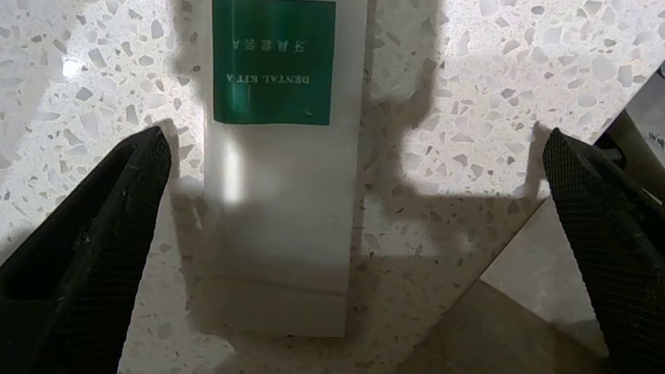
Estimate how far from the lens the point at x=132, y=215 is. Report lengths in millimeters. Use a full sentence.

Seen from the camera, the point at x=132, y=215 lies at a depth of 99 mm.

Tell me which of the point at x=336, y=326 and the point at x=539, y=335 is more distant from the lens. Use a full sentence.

Looking at the point at x=336, y=326 and the point at x=539, y=335, the one further back is the point at x=539, y=335.

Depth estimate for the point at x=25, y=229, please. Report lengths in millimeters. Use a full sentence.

The z-distance from the camera to the point at x=25, y=229 is 143 mm.

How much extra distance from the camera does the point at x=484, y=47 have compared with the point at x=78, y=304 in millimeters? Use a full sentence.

From the camera, the point at x=484, y=47 is more distant than the point at x=78, y=304 by 52 mm.

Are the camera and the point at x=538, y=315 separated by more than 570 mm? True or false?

True

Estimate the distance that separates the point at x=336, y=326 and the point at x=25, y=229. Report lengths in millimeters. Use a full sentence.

Going straight from the point at x=336, y=326 to the point at x=25, y=229 covers 92 mm.

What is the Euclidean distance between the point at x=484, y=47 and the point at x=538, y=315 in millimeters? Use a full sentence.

The vector from the point at x=484, y=47 to the point at x=538, y=315 has a length of 1217 mm.

